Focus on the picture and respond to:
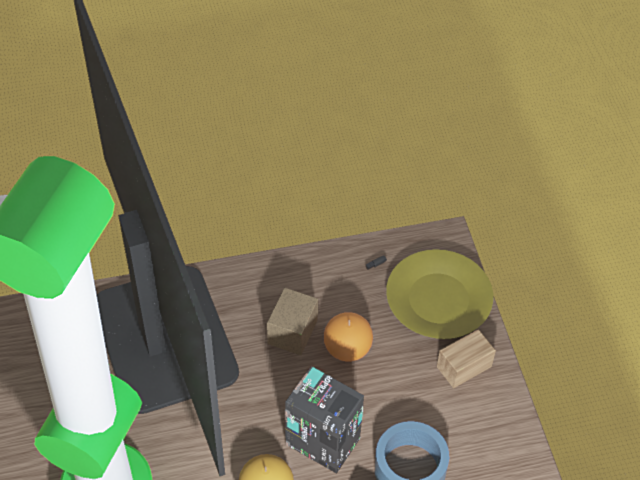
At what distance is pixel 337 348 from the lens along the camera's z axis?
68.73 inches

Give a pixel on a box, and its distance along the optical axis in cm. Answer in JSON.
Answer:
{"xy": [323, 419], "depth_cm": 159.1}

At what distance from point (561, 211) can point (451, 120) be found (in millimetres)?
368

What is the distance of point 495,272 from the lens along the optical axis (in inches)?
108.51

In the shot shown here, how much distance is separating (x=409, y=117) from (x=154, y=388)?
145.5 cm

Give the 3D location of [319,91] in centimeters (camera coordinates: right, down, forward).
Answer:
(-0.1, -37.2, 307.4)

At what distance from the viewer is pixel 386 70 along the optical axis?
3.121 m

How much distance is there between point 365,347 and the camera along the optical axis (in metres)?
1.752

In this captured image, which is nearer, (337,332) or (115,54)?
(337,332)

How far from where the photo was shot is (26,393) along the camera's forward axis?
174.7 centimetres

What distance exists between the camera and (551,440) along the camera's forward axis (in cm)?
251.1

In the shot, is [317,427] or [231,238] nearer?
[317,427]

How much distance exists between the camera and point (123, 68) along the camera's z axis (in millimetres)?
3109

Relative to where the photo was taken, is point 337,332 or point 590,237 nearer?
point 337,332

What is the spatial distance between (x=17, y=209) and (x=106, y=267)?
1637mm

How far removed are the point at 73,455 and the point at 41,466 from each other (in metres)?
0.244

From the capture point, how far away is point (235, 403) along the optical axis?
1744mm

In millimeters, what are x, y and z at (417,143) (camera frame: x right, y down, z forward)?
(236, -234, 2978)
